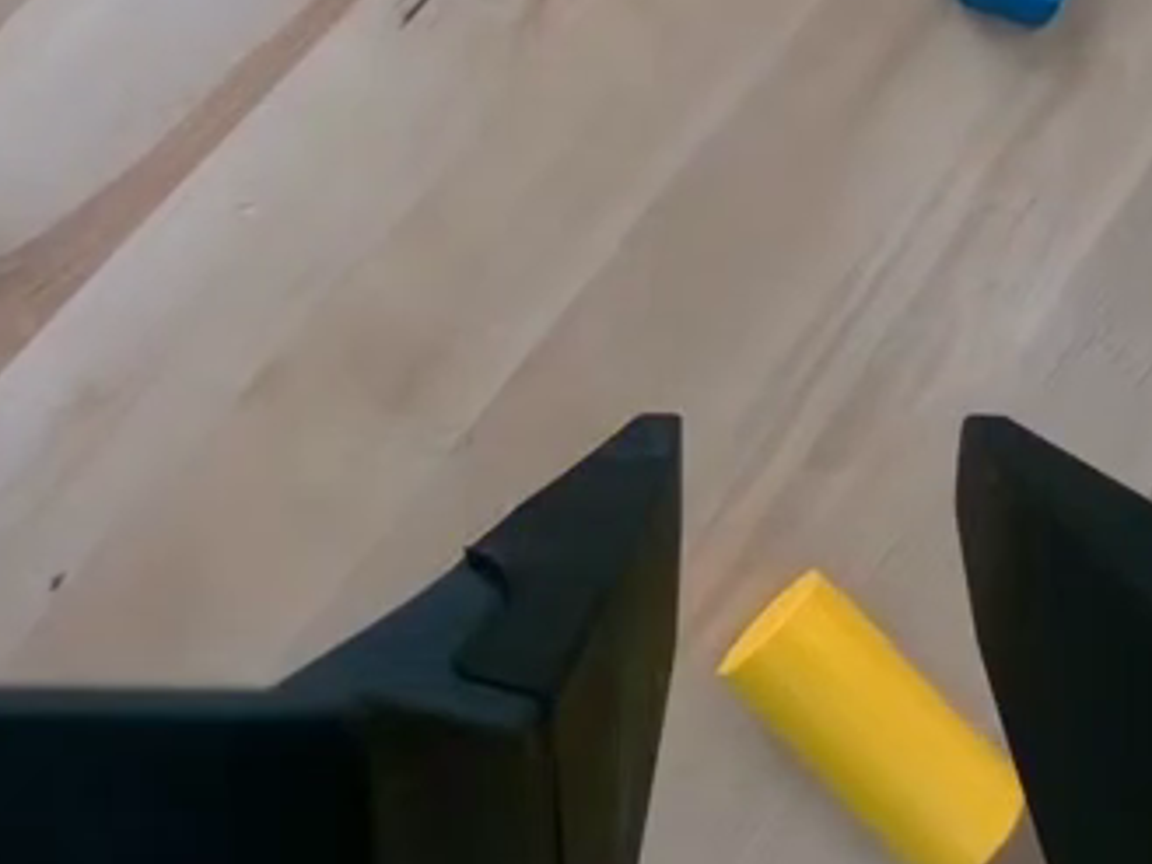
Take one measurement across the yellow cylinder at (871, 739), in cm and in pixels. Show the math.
Real size ≈ 2.9 cm
Edge pixels: (826, 786), (929, 681)
Size in the image = sqrt((929 - 826)^2 + (786 - 681)^2) = 147 px
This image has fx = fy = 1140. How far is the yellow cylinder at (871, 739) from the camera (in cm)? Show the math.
Distance = focal length * real size / size in the image = 1140 * 2.9 / 147 = 22.5 cm
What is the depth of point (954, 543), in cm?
25.7
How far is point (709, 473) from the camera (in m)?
0.26
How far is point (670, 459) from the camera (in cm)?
9.5
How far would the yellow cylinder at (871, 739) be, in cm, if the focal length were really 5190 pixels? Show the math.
Distance = focal length * real size / size in the image = 5190 * 2.9 / 147 = 102.4 cm
